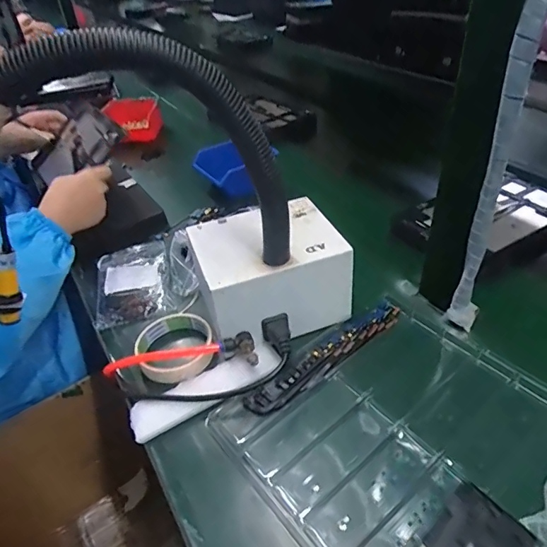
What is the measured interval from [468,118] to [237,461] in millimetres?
371

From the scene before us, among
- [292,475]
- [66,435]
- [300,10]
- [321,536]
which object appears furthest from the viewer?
[300,10]

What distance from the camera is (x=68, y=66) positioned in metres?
0.36

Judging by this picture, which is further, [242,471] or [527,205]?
[527,205]

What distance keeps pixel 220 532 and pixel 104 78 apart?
1335 mm

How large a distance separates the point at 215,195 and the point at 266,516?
0.59 meters

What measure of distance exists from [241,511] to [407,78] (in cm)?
138.1

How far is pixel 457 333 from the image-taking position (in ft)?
1.66

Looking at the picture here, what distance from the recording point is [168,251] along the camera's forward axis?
2.223 feet

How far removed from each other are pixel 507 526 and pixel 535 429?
0.18 m

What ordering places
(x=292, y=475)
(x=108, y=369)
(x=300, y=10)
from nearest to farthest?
(x=292, y=475)
(x=108, y=369)
(x=300, y=10)

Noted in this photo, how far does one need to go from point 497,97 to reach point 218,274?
11.42 inches

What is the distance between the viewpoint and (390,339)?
503 mm

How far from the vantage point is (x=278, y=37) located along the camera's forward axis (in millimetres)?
1865

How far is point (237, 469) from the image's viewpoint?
0.40 m

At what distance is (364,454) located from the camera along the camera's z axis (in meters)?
0.40

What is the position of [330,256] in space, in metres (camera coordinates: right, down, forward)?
(0.060, -0.018, 0.465)

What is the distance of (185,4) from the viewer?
251.0 centimetres

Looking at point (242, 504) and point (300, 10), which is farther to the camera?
point (300, 10)

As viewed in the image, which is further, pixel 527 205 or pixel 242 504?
pixel 527 205

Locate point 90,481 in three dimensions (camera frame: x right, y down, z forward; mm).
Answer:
(-330, 374, 797)

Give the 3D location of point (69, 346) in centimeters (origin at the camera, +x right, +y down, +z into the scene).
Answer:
(-32.8, 11.8, 71.3)

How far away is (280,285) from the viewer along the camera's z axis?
1.528 feet
